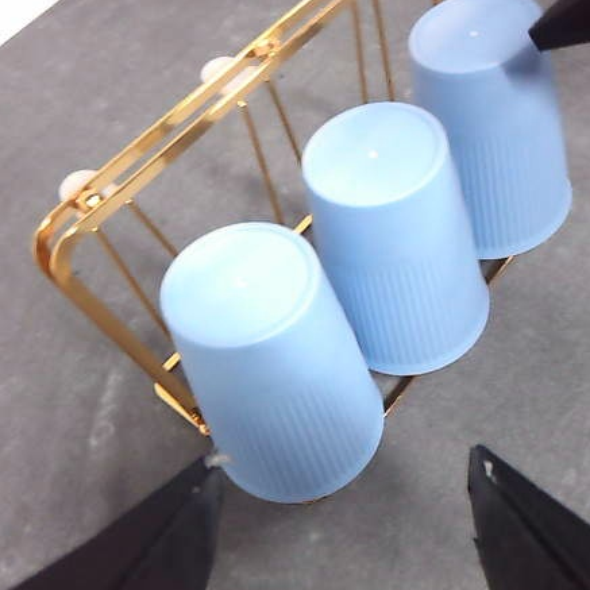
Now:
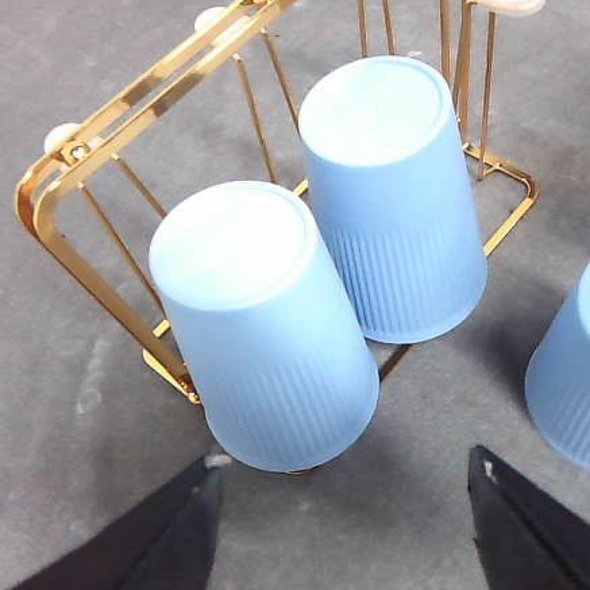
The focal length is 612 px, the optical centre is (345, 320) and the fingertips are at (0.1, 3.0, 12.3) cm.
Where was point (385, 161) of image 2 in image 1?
[385, 201]
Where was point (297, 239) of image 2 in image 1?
[302, 277]
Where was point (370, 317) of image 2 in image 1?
[374, 350]
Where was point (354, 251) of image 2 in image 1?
[357, 287]
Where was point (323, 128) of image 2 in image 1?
[326, 171]
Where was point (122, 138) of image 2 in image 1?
[135, 185]
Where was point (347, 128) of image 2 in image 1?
[348, 172]
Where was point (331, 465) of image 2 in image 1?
[339, 495]
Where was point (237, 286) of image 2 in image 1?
[245, 322]
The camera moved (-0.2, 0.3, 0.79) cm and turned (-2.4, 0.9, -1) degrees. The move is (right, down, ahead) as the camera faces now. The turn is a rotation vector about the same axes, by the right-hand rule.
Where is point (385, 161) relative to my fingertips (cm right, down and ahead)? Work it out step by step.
Match in image 1: (385, 201)
Lens distortion: small
With the camera's turn undone = (385, 201) rotated by (2.4, -0.9, 1) degrees = (378, 175)
Parallax in y = 175 - 161 = 14 px
Pixels from centre = 175 - 320 = -145 px
Depth = (focal length · move down - pixels from centre · move ahead) / parallax = (612 · 0.3 - (-145) · 0.79) / 14 = (183.6 - (-114.55)) / 14 = 298.15 / 14 = 21.3 cm
Right of the camera = (x - centre x) · depth / focal length = (385 - 345) · 21.3 / 612 = 1.4 cm
Down from the camera = (y - centre y) · depth / focal length = (161 - 320) · 21.3 / 612 = -5.5 cm
Offset = (right, down, depth) - fingertips = (1.4, -5.5, 21.3) - (0.1, 3.0, 12.3) = (1.3, -8.5, 9.0) cm
Would closing now pinch that exact spot? no
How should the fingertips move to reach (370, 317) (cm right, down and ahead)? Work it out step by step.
Match in image 1: (374, 350)
Lens distortion: small
With the camera's turn undone = (374, 350) rotated by (2.4, -0.9, 1) degrees = (364, 325)
Parallax in y = 325 - 317 = 8 px, too small to triangulate
Estimated depth ≈ 27.5 cm
Right of the camera = (x - centre x) · depth / focal length = (370 - 345) · 27.5 / 612 = 1.1 cm
Down from the camera = (y - centre y) · depth / focal length = (317 - 320) · 27.5 / 612 = -0.1 cm
Offset = (right, down, depth) - fingertips = (1.1, -0.1, 27.5) - (0.1, 3.0, 12.3) = (1.0, -3.1, 15.2) cm
Would closing now pinch that exact spot? no
